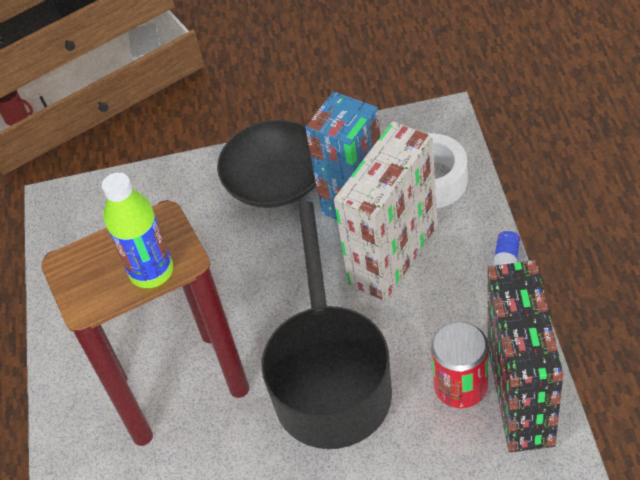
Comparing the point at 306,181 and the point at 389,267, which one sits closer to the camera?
the point at 389,267

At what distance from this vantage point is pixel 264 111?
3038mm

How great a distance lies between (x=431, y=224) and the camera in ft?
5.51

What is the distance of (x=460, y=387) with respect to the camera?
1466 millimetres

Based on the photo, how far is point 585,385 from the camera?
243.1 cm

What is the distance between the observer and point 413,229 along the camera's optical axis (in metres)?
1.62

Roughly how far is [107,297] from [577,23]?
2126 mm

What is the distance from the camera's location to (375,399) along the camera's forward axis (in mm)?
1450

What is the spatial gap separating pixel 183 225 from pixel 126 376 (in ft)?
1.08

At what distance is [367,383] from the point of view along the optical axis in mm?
1552

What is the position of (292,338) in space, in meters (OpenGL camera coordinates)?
(-0.038, -0.137, -1.553)

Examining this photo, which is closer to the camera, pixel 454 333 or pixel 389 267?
pixel 454 333

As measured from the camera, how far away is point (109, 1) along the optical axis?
2957 millimetres

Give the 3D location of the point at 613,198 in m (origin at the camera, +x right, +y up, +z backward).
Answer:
(0.714, 0.101, -2.724)

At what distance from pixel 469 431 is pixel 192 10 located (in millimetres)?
2133

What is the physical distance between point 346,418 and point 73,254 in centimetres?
40.2

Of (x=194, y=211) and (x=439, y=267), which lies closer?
(x=439, y=267)
